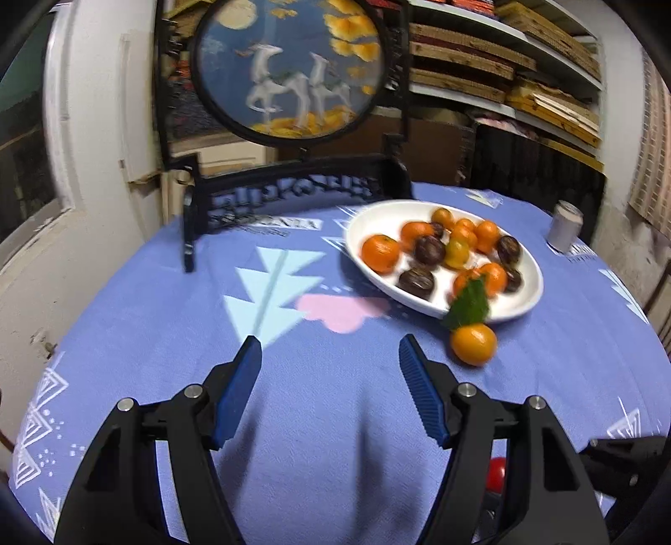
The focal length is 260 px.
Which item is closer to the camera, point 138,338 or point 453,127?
point 138,338

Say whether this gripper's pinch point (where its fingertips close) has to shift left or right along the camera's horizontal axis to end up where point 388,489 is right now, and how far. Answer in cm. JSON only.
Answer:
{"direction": "right", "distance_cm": 3.5}

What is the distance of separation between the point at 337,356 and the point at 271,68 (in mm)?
361

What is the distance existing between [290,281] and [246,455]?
183 millimetres

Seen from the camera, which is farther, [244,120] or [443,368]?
[244,120]

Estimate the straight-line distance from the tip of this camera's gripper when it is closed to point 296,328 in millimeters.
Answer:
101

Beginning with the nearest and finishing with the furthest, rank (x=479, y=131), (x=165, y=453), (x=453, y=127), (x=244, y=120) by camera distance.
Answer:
(x=165, y=453)
(x=244, y=120)
(x=479, y=131)
(x=453, y=127)

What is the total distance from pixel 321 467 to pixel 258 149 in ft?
3.796

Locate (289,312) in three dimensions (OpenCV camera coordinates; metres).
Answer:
(-0.041, 0.037, 0.241)

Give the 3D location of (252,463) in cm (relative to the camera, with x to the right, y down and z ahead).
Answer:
(-5.2, 12.2, 12.8)

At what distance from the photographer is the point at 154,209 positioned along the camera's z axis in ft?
3.722

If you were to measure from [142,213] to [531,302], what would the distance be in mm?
1491

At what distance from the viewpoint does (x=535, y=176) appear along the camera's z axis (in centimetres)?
85.8

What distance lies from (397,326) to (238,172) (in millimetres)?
288

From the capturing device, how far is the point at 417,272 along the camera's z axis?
0.794ft

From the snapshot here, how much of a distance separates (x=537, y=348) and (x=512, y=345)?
1.41 inches

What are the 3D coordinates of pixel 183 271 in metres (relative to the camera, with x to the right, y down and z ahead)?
(-0.189, -0.004, 0.290)

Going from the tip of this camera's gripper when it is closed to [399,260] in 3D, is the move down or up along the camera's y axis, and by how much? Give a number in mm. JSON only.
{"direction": "up", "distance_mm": 48}

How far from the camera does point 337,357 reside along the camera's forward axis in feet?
0.660

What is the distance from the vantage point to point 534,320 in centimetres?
22.6

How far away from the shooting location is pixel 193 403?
0.065 m

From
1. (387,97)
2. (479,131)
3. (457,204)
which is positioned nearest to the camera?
(387,97)

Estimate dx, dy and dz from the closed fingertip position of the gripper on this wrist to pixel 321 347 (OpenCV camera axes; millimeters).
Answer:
(-9, 27, 79)

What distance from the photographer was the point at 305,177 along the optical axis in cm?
37.8

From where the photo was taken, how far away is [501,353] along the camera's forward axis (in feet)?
0.645

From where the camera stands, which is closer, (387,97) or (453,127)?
(387,97)

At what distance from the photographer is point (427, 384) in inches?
3.19
